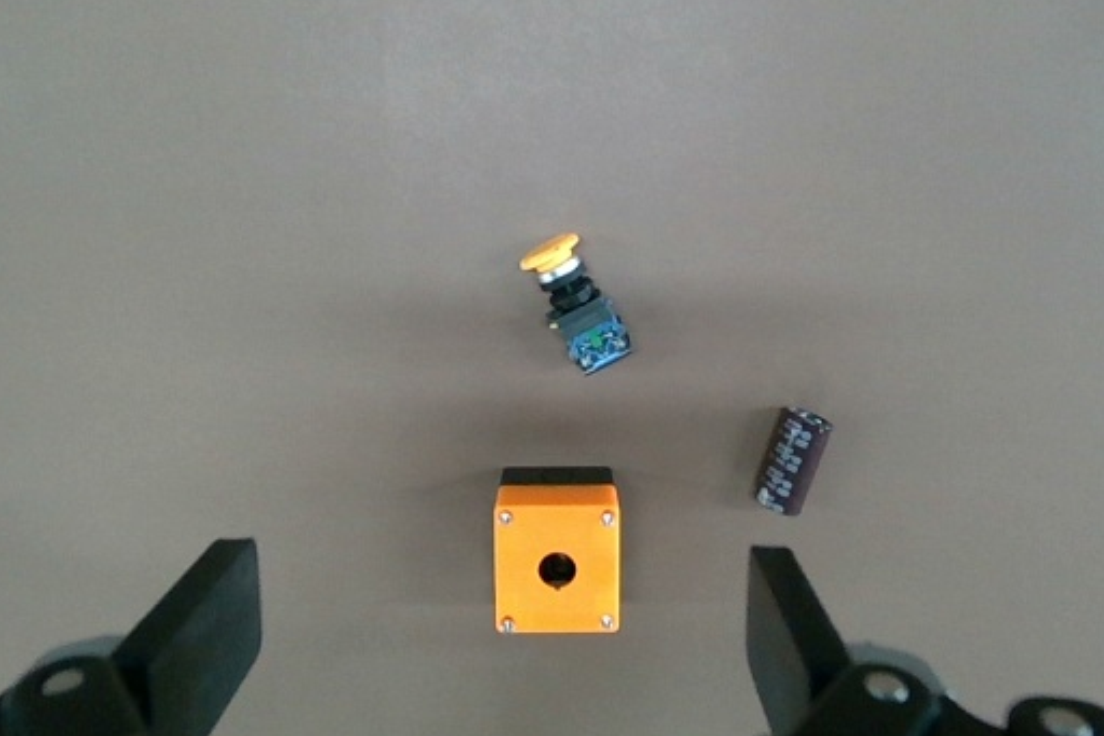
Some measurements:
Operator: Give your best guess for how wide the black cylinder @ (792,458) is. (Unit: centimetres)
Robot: I'd say 3 centimetres.
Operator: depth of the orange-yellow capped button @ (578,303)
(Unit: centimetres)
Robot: It's 50 centimetres away.
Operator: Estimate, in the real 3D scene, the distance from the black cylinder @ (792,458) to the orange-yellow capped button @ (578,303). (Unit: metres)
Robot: roughly 0.16 metres
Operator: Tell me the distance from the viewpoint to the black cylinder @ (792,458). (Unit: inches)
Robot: Maybe 20 inches.
